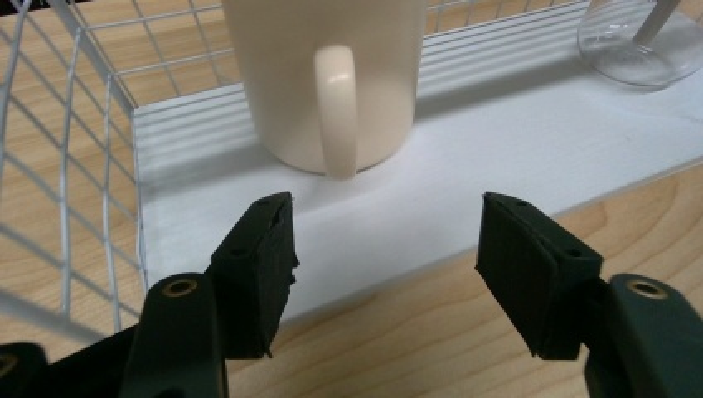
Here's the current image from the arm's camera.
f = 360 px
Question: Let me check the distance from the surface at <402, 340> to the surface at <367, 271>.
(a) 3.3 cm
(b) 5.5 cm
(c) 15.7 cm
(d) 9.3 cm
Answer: a

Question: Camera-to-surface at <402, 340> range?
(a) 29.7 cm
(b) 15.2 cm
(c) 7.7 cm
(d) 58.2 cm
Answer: b

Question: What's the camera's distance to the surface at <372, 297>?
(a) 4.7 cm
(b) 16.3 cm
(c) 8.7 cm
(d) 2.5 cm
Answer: b

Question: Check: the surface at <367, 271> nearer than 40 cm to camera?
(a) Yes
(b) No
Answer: a

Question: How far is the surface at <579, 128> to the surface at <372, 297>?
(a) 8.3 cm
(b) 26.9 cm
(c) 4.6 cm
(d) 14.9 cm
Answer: d

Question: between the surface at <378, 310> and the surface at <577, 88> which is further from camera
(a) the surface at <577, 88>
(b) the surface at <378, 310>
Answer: a

